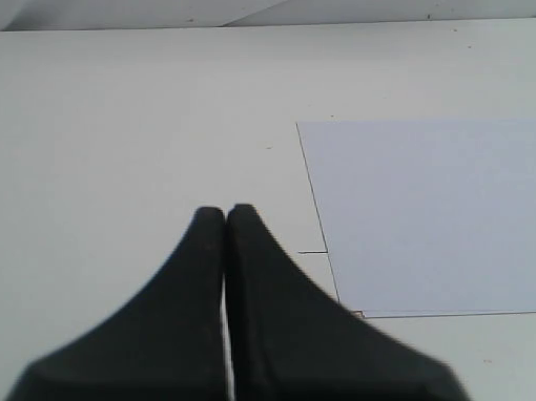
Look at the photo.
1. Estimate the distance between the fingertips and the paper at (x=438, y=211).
32 centimetres
